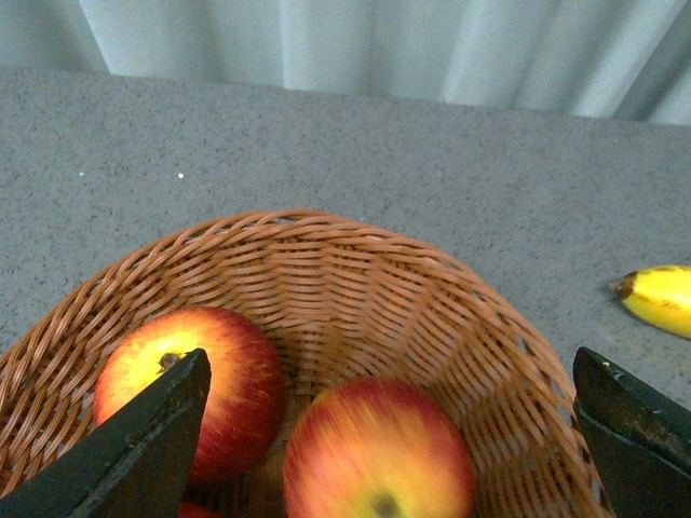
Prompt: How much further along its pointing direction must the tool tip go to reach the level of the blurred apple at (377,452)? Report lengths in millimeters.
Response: 10 millimeters

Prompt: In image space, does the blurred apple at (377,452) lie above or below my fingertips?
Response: below

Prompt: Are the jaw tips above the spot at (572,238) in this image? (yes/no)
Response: no

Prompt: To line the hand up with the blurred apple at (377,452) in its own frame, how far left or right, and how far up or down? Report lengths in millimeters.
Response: 1 millimeter to the right, 49 millimeters down

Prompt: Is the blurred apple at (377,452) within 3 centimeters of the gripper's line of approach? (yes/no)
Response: no

